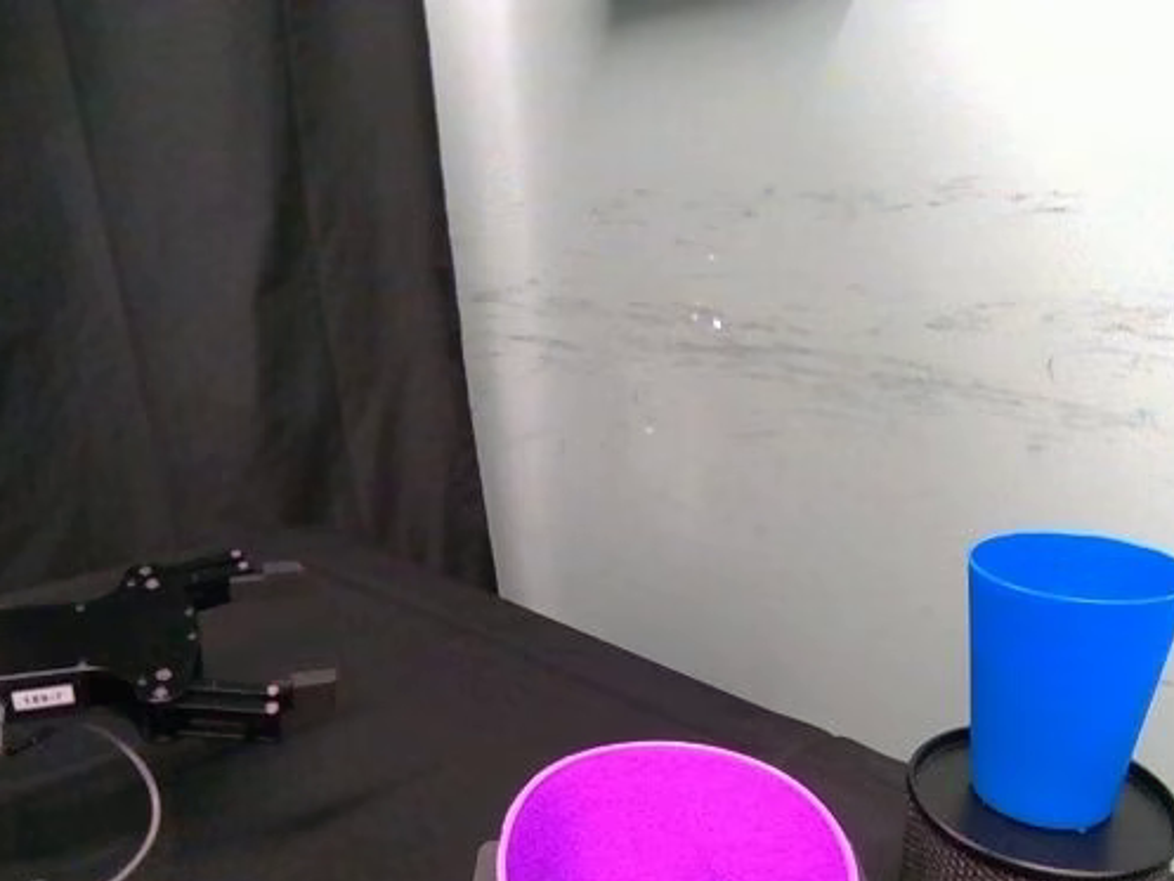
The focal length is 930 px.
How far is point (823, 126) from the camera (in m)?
0.729
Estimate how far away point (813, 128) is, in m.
0.735
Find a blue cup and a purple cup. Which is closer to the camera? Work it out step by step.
Blue cup: pixel (1075, 615), depth ~ 25.7 cm
Purple cup: pixel (676, 879), depth ~ 16.7 cm
Comparison: 16.7 < 25.7
Answer: purple cup
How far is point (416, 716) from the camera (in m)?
0.550
